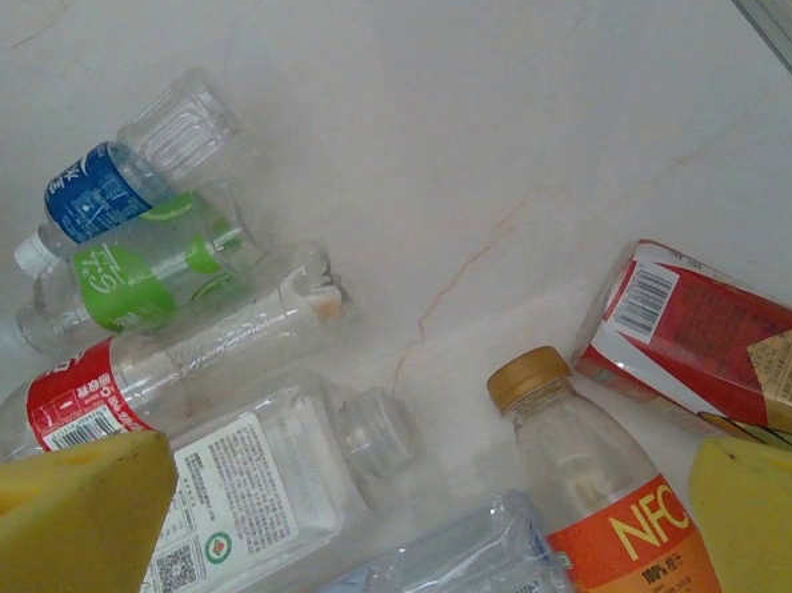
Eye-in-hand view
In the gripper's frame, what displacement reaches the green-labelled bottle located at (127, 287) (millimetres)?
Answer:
In the tool frame, the offset from the fingertips to the green-labelled bottle located at (127, 287) is 160 millimetres left, 58 millimetres down and 171 millimetres forward.
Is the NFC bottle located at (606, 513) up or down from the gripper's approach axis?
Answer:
To aim directly at the NFC bottle located at (606, 513), the end effector must shift, in its own frame, down.
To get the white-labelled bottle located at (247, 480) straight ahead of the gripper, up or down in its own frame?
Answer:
To aim directly at the white-labelled bottle located at (247, 480), the end effector must shift, in its own frame, down.
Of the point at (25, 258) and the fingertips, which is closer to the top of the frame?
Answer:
The point at (25, 258) is closer to the top edge than the fingertips.
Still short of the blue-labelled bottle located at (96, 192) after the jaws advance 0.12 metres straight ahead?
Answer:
Yes.
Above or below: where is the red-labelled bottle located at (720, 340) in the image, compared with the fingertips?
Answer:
In the image, the red-labelled bottle located at (720, 340) is above the fingertips.
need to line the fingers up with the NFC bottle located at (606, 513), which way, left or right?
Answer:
It's right for the NFC bottle located at (606, 513).
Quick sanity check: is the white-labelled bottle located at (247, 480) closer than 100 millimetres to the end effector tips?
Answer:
No.
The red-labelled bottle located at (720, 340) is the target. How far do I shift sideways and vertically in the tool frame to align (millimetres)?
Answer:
To line the gripper up with the red-labelled bottle located at (720, 340) in its own frame, it should move 121 millimetres right and 50 millimetres down.
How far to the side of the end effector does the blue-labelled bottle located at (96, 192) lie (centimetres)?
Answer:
For the blue-labelled bottle located at (96, 192): 19 centimetres left.
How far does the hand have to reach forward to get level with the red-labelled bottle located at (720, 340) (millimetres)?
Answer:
Around 114 millimetres forward.
